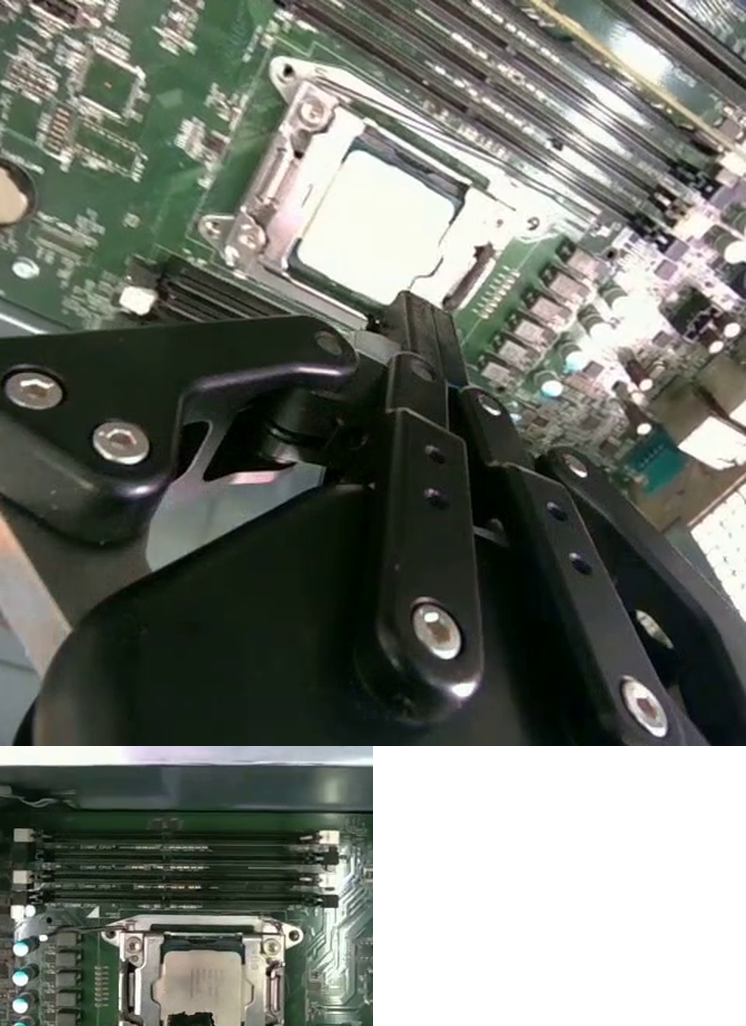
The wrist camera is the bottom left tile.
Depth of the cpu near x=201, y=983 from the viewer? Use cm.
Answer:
22.3
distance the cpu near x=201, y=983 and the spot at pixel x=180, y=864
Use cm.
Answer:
6.0
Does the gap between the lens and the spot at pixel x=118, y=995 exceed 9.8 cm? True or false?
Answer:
True
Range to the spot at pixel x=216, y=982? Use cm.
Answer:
22.3
